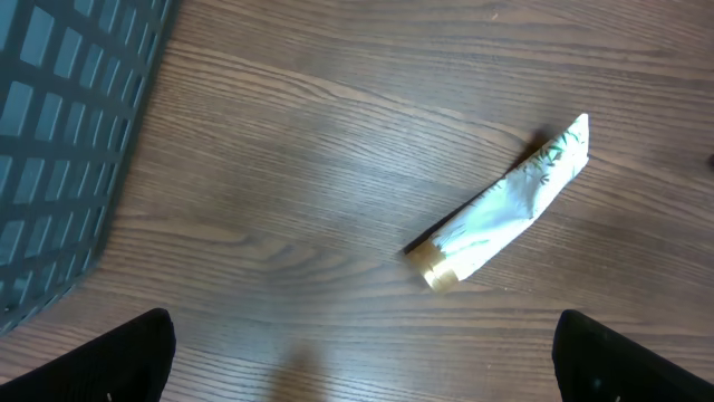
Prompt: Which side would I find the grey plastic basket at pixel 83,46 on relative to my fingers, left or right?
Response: Left.

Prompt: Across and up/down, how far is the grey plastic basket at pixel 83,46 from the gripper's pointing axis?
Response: Left: 0.154 m, then up: 0.062 m.

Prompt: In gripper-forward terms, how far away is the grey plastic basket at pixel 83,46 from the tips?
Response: Approximately 0.149 m.

